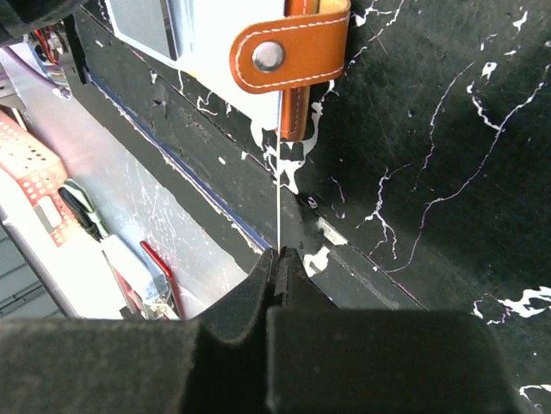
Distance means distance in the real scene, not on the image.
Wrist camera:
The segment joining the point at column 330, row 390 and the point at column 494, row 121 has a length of 0.104 metres.
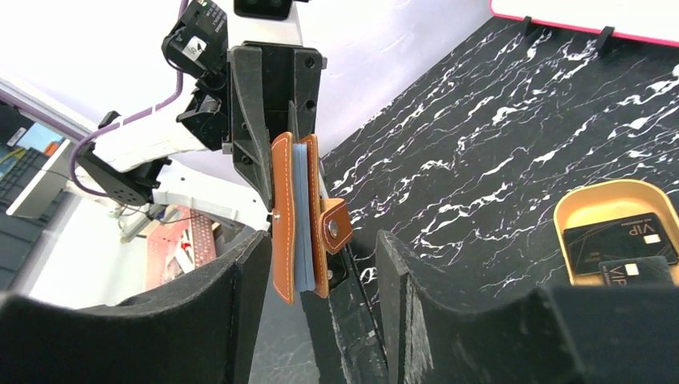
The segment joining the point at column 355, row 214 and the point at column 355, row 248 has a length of 0.078 metres.
